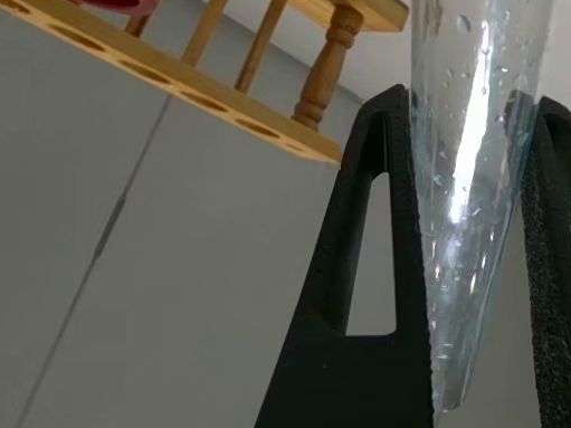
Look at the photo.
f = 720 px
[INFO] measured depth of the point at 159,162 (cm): 55.5
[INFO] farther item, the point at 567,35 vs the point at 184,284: point at 184,284
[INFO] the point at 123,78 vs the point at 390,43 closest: point at 390,43
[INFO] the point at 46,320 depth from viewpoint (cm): 53.7
